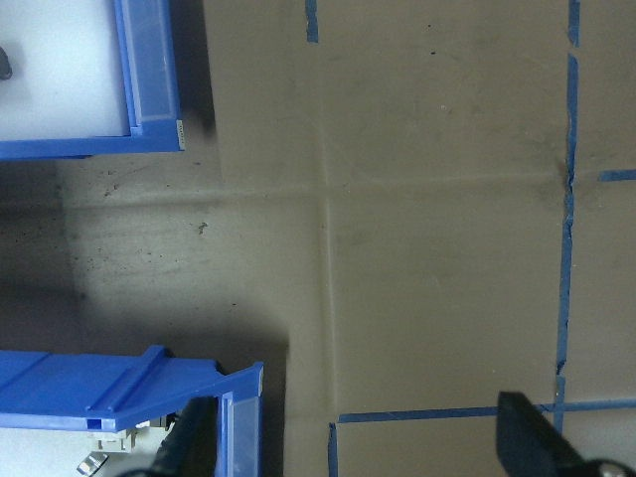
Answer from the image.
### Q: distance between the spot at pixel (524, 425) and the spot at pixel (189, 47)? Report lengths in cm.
40.8 cm

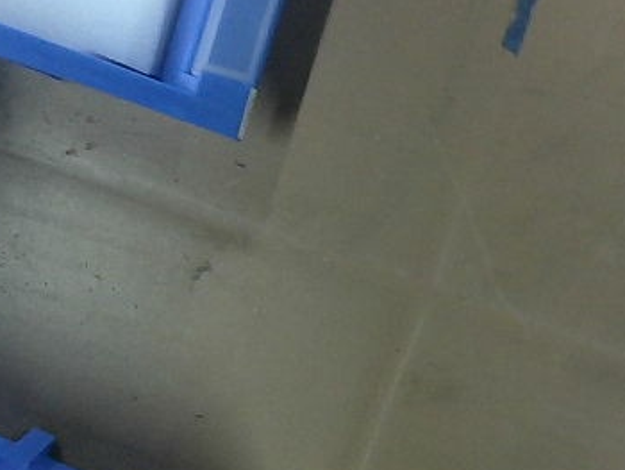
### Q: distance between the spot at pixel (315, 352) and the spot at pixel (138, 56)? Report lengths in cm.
18.3 cm

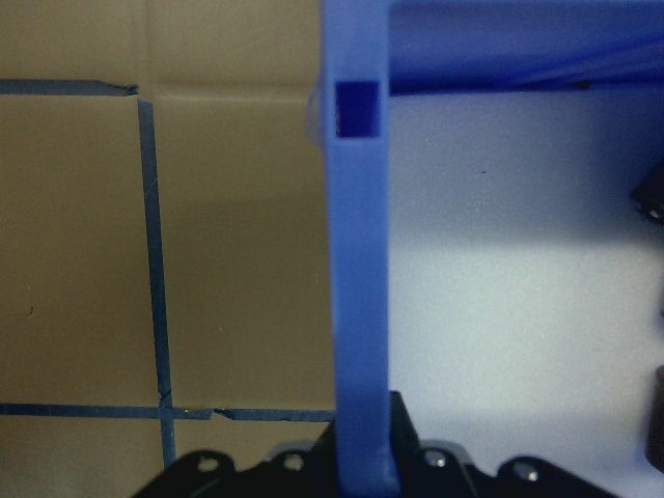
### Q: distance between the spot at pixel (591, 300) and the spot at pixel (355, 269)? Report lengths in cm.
25.4 cm

